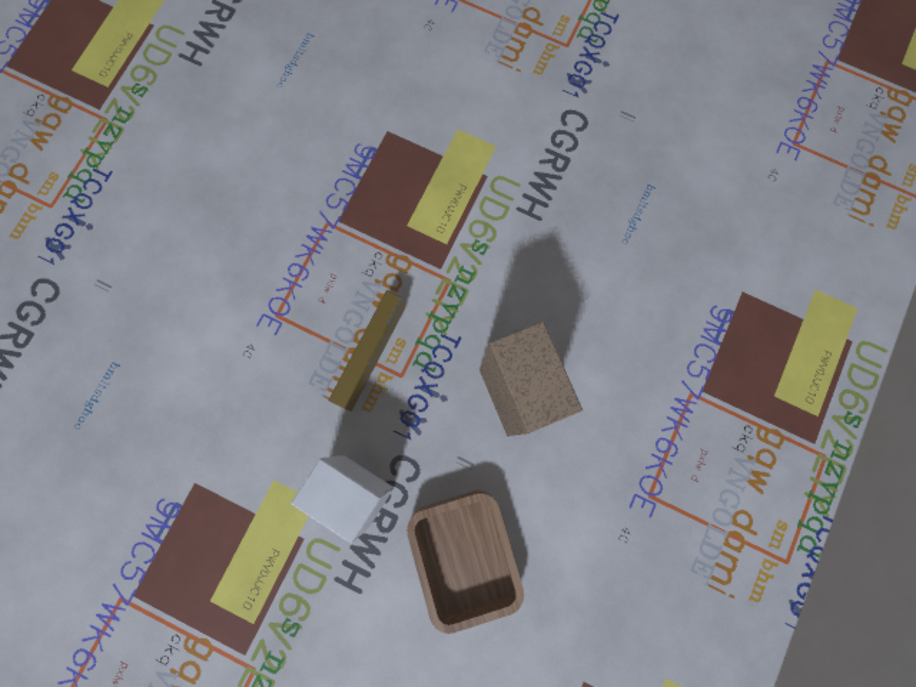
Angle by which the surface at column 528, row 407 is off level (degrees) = 1
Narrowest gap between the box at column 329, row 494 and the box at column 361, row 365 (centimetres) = 3.1
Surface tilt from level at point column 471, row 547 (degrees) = 0
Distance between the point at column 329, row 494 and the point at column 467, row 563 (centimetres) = 11.8
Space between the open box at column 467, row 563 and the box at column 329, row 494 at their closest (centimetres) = 2.1
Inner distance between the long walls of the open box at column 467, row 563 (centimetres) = 5.1
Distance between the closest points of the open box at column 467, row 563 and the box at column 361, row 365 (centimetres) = 8.2
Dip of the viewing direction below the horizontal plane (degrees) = 80
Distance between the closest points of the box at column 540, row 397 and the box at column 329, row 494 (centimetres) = 8.6
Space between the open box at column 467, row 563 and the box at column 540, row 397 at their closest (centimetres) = 4.1
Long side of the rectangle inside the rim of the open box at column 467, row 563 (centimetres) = 6.6
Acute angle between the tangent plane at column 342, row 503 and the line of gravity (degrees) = 90
